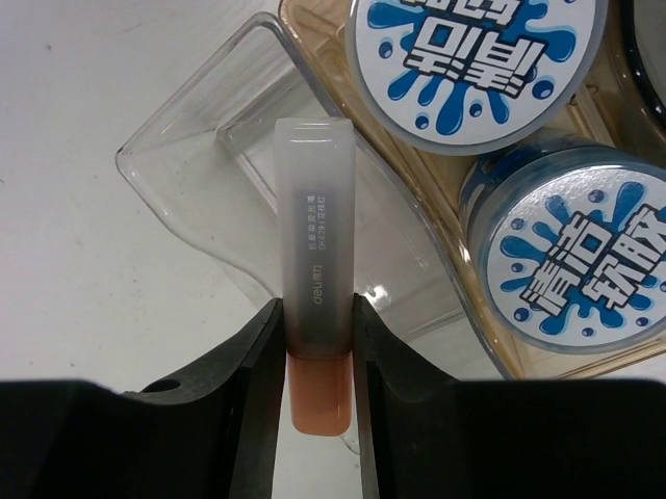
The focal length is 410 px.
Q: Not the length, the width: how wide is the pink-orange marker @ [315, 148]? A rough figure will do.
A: I'd put it at 1 in.
